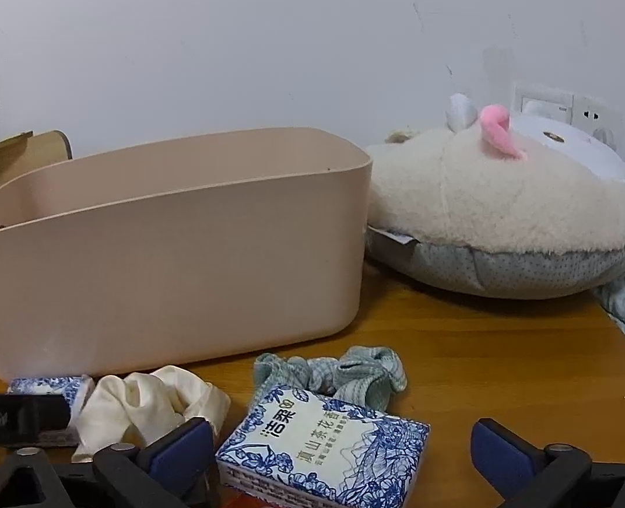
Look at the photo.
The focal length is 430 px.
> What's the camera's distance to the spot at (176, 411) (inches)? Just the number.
7.7
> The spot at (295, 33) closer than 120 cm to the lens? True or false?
True
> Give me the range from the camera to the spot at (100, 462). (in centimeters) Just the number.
7.7
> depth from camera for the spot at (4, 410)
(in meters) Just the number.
0.136
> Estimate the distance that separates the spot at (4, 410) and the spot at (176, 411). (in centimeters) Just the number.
8.5
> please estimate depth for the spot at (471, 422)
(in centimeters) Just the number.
21.2
